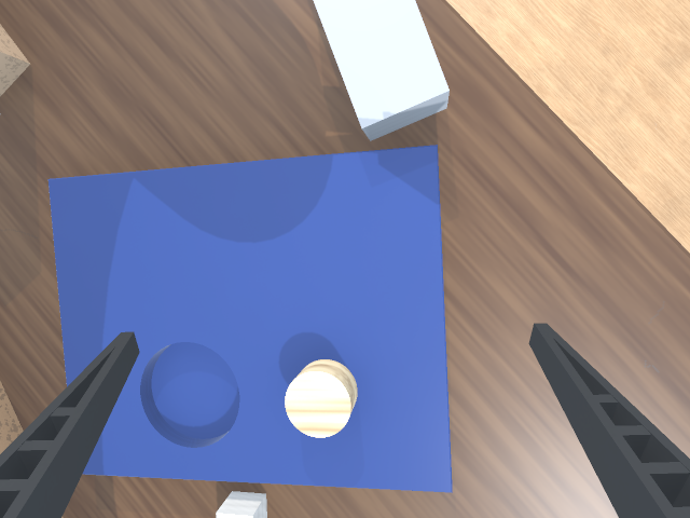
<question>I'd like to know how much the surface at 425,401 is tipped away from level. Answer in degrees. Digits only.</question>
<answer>0</answer>
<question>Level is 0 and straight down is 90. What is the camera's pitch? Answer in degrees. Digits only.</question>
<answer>79</answer>
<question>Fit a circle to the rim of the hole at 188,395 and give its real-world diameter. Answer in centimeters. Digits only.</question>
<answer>4.7</answer>
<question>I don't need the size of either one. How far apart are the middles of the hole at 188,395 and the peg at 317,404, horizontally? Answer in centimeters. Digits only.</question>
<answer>6.1</answer>
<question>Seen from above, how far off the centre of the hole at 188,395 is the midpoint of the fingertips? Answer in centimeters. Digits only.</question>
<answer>9.0</answer>
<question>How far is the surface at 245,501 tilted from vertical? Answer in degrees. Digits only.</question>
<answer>0</answer>
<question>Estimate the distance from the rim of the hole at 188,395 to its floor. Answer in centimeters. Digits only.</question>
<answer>0.9</answer>
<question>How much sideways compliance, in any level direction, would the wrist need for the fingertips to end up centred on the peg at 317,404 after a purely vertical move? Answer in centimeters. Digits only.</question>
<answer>4.1</answer>
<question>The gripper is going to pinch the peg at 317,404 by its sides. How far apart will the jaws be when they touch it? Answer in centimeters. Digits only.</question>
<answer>2.6</answer>
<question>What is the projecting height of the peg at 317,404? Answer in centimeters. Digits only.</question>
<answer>1.6</answer>
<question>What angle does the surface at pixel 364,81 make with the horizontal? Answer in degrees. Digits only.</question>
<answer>0</answer>
